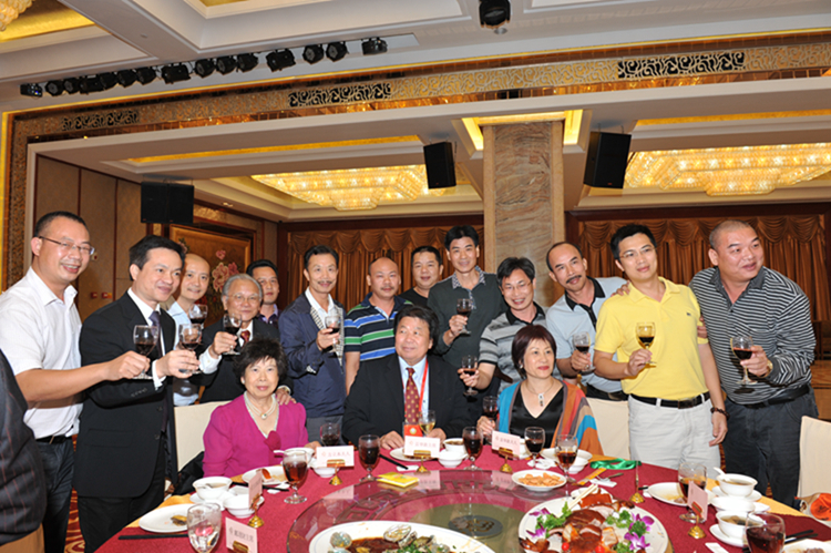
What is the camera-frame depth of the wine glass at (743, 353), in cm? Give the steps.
Edge pixels: (740, 335), (750, 384)
Real span across the view ≈ 17.0 cm
Span in the image = sqrt((750 - 740)^2 + (384 - 335)^2) = 50 px
Focal length ≈ 550 px
Depth = focal length * real span / span in the image = 550 * 17.0 / 50 = 187.0 cm
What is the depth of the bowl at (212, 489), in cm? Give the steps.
Edge pixels: (193, 484), (232, 482)
Real span across the view ≈ 12.1 cm
Span in the image = sqrt((232 - 193)^2 + (484 - 482)^2) = 39 px
Depth = focal length * real span / span in the image = 550 * 12.1 / 39 = 170.6 cm
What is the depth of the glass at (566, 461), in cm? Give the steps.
Edge pixels: (566, 434), (566, 483)
Real span across the view ≈ 16.5 cm
Span in the image = 483 - 434 = 49 px
Depth = focal length * real span / span in the image = 550 * 16.5 / 49 = 185.2 cm
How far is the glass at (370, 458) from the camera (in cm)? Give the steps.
Edge pixels: (368, 434), (368, 481)
Real span across the view ≈ 15.9 cm
Span in the image = 481 - 434 = 47 px
Depth = focal length * real span / span in the image = 550 * 15.9 / 47 = 186.1 cm
